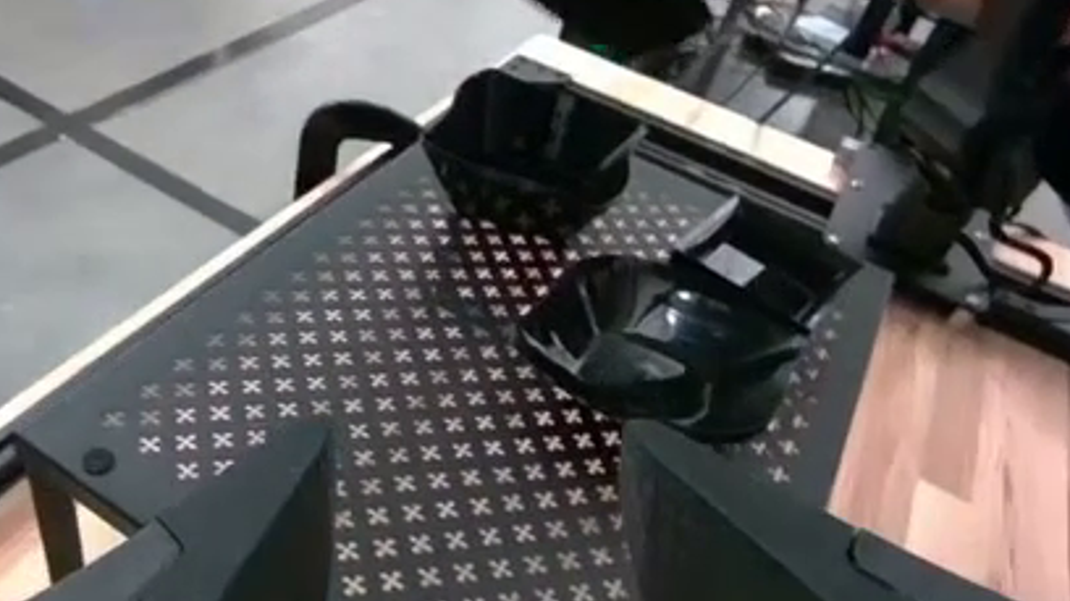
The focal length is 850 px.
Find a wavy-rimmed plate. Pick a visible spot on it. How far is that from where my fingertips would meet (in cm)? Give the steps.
Where the fingertips would meet: at (496, 463), depth ≈ 11.0 cm
Wavy-rimmed plate: at (531, 135), depth ≈ 41.3 cm
Ahead = object depth - fingertip depth = 41.3 - 11.0 = 30.3 cm
Right of the fingertips ≈ 4.5 cm
Down from the fingertips ≈ -10.6 cm
Distance = √(ahead² + right² + down²) = √(30.3² + 4.5² + (-10.6)²) = 32.4 cm
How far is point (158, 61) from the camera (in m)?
2.499
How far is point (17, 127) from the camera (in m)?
2.128
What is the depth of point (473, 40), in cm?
298.1
